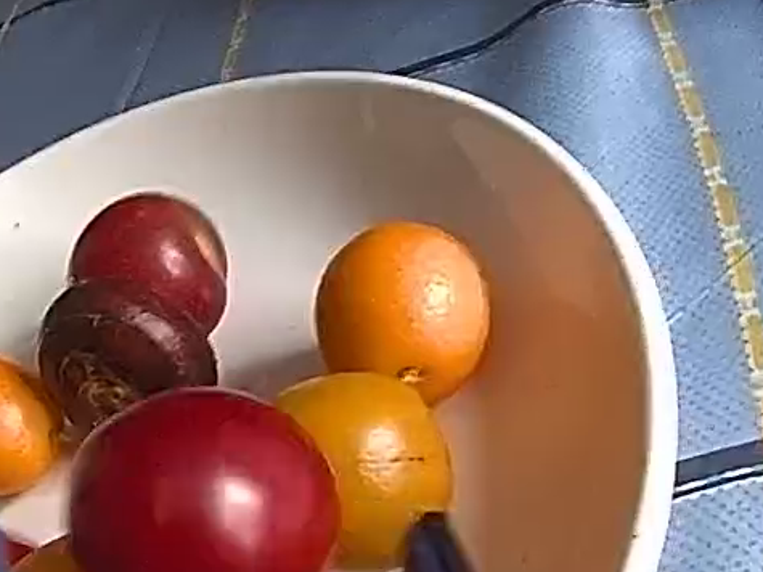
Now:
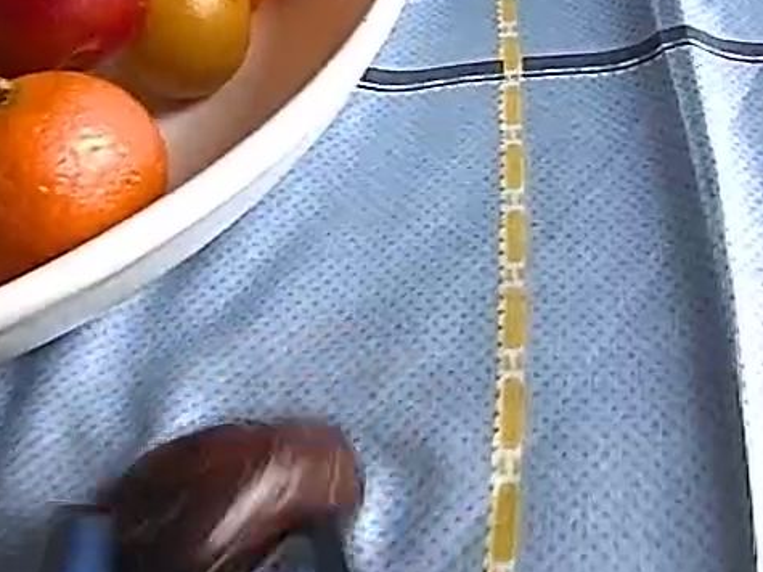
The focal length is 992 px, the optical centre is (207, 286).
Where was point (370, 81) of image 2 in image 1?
hidden
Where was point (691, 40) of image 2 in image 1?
out of view
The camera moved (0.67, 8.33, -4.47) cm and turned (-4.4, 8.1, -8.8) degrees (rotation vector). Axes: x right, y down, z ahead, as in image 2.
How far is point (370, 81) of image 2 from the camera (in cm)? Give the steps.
Match in image 1: hidden, so can't triangulate
Estimated depth ≈ 23.2 cm
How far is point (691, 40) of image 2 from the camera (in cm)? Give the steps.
Match in image 1: out of view, so can't triangulate
Estimated depth ≈ 20.8 cm
